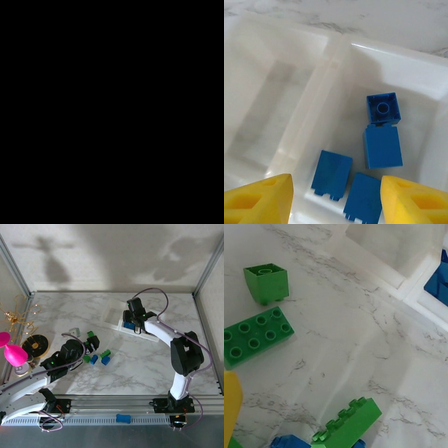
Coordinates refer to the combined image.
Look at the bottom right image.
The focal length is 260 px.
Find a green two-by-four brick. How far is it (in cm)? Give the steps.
Location: (251, 337)
Opposite edges: (243, 320), (260, 352)
Span in pixels = √((260 − 243)² + (352 − 320)²) = 36 px
True span ≈ 3.2 cm
Distance = focal length × true span ÷ span in pixels = 260 × 3.2 ÷ 36 = 23.1 cm
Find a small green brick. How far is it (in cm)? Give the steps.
Location: (266, 282)
Opposite edges: (248, 287), (288, 281)
Span in pixels = √((288 − 248)² + (287 − 281)²) = 40 px
True span ≈ 3.9 cm
Distance = focal length × true span ÷ span in pixels = 260 × 3.9 ÷ 40 = 25.4 cm
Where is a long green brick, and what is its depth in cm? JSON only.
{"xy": [345, 429], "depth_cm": 22.7}
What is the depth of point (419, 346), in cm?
36.4
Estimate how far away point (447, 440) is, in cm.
32.3
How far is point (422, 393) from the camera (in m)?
0.331
